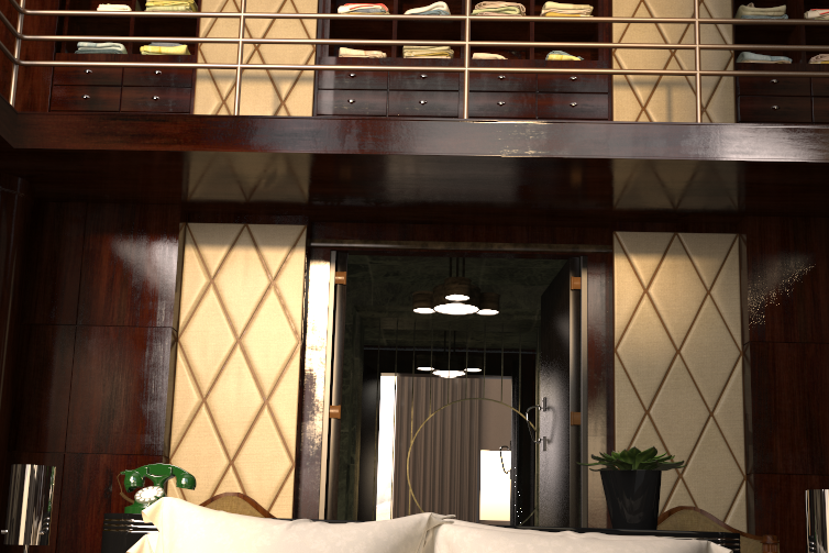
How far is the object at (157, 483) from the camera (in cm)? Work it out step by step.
Endpoints: (123, 492), (191, 474)
Physical span ≈ 18.0 cm
Span in the image = sqrt((191 - 123)^2 + (492 - 474)^2) = 70 px
Focal length ≈ 980 px
Distance = focal length * physical span / span in the image = 980 * 18.0 / 70 = 252.0 cm
